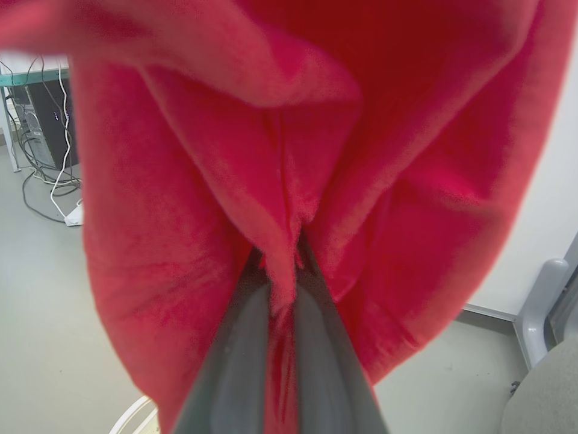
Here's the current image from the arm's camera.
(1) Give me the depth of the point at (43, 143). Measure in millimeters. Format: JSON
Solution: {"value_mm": 1475}
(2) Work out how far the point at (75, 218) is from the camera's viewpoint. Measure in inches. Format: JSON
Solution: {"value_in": 43.6}
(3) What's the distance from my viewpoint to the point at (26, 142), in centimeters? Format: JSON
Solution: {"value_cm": 154.3}
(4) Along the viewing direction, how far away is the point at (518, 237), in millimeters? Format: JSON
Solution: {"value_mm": 566}
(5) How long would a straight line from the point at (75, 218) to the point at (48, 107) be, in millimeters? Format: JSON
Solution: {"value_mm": 734}
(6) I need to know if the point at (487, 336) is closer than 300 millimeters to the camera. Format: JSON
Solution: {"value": false}
